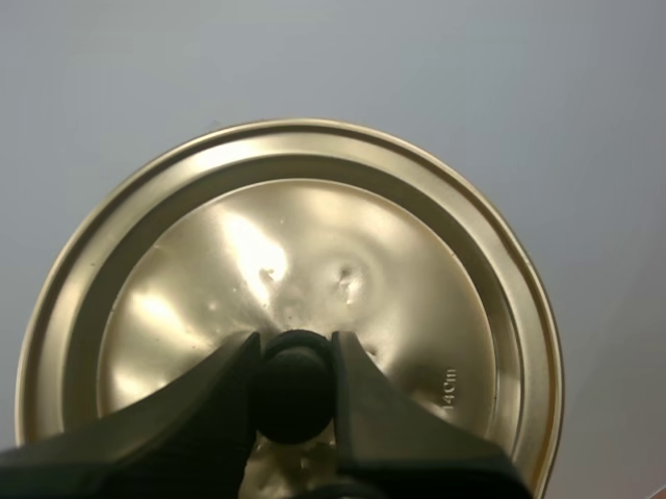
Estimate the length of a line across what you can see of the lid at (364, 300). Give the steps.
Actual size ~ 16.2 cm
Edges: (52, 269), (552, 320)
Apparent size = sqrt((552 - 52)**2 + (320 - 269)**2) = 503 px
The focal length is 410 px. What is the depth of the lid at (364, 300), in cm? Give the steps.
Depth = focal length * actual size / apparent size = 410 * 16.2 / 503 = 13.2 cm
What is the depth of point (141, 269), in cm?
13.9
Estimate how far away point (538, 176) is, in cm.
33.4
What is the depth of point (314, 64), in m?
0.310
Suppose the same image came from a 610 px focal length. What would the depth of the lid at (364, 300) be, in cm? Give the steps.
Depth = focal length * actual size / apparent size = 610 * 16.2 / 503 = 19.6 cm
